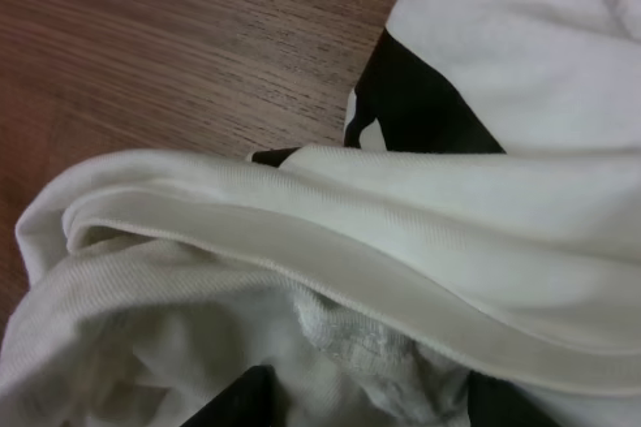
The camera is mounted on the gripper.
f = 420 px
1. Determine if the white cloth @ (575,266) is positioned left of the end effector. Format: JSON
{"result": false}
